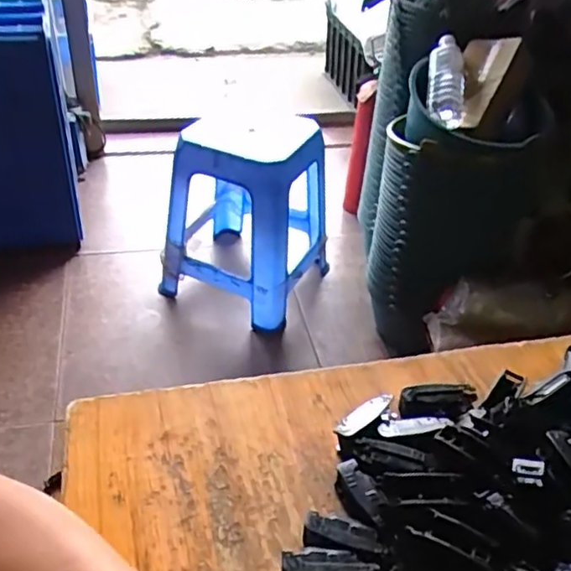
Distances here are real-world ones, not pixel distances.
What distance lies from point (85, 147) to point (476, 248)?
1.32m

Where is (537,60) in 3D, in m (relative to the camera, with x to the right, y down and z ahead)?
(0.494, -0.440, 1.246)

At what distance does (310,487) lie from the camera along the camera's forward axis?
14.01 inches

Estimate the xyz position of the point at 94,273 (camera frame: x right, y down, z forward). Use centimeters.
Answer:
(-51.2, -3.1, 162.5)

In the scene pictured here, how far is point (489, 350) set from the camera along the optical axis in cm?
45.7

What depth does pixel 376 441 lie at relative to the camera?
36.3 centimetres

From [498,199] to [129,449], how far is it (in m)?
1.09

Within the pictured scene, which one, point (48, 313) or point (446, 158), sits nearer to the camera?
point (446, 158)

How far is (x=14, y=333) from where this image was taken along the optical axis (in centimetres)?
142.5

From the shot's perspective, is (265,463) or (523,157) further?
(523,157)

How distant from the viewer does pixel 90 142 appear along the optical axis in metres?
2.03

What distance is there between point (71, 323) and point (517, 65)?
3.902 feet

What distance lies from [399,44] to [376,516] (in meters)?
1.38

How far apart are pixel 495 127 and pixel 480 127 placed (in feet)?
0.10

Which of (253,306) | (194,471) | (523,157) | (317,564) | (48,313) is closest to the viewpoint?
(317,564)

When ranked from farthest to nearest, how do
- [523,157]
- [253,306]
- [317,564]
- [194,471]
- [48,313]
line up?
1. [253,306]
2. [48,313]
3. [523,157]
4. [194,471]
5. [317,564]

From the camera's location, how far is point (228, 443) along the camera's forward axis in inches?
14.65

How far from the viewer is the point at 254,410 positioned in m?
0.40

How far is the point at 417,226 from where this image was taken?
4.291 ft

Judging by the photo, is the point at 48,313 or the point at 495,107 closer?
the point at 495,107

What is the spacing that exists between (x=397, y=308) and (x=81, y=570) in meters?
1.22

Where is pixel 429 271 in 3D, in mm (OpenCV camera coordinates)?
(318, -31, 1379)

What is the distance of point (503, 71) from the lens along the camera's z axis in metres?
1.26
